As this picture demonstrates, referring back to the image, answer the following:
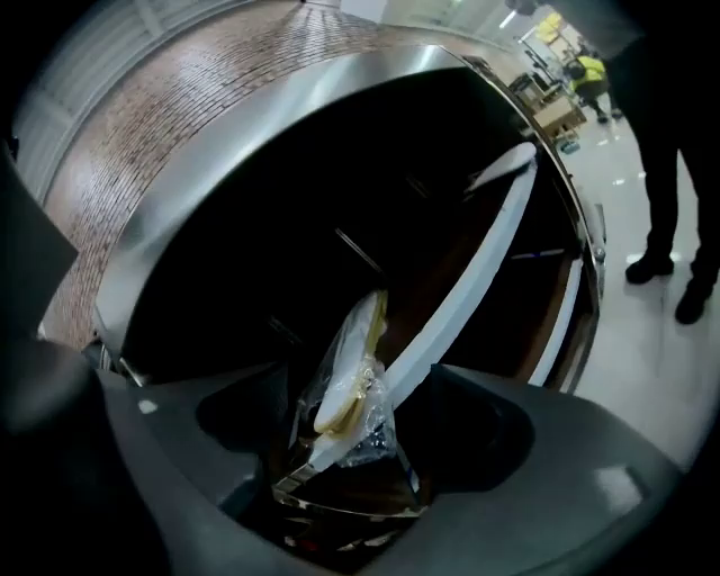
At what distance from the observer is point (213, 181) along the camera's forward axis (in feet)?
0.345

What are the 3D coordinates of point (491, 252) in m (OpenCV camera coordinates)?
(0.162, -0.039, 0.178)

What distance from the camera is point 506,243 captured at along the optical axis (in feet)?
0.589

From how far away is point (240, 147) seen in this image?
0.354 ft

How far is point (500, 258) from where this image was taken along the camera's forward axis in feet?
0.581

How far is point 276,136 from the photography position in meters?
0.111

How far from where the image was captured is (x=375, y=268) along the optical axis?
1.704ft

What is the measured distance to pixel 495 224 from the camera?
193mm

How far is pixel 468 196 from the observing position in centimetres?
35.9
